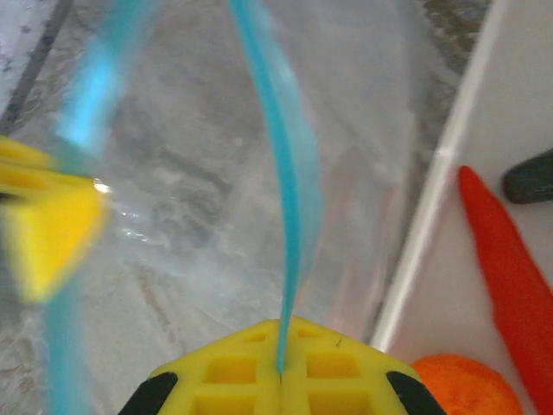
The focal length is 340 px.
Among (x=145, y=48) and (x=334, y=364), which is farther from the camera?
(x=145, y=48)

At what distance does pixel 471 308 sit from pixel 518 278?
0.04 metres

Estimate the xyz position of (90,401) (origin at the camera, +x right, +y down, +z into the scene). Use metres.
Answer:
(-0.174, 0.180, 0.311)

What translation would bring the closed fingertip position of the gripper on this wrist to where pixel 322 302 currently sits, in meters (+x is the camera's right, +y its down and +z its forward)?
(0.032, 0.035, 0.157)

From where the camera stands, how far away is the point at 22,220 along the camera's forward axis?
8.5 cm

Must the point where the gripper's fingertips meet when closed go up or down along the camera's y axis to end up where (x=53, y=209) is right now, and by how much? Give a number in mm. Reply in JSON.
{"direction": "up", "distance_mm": 35}

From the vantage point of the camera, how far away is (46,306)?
360 millimetres

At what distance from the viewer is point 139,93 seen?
0.38m

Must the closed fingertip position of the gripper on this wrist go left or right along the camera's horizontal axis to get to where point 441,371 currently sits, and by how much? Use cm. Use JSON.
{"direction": "right", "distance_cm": 8.8}

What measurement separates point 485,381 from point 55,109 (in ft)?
1.71

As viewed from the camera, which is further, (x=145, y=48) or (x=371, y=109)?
(x=145, y=48)

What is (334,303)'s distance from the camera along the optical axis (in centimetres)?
24.7

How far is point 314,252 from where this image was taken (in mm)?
261

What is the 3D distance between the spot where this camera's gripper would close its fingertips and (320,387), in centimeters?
3.5

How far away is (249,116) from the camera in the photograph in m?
0.31

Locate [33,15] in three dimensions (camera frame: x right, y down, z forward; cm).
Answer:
(-35.7, -28.1, 48.9)

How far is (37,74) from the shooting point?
0.47 meters

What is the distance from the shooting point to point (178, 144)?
0.34 m

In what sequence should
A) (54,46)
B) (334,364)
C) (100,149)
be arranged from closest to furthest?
(334,364), (100,149), (54,46)

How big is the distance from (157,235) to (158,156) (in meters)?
0.08

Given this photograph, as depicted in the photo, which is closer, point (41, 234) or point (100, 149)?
point (41, 234)

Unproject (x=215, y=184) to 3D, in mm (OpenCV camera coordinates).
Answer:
(-57, -21, 310)

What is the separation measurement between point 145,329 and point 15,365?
17.9 centimetres

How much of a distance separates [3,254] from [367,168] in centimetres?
22.7

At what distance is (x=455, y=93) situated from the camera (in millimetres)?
246

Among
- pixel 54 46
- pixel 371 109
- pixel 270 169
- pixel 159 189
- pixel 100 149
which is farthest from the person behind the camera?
pixel 54 46

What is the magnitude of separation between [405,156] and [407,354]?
0.14m
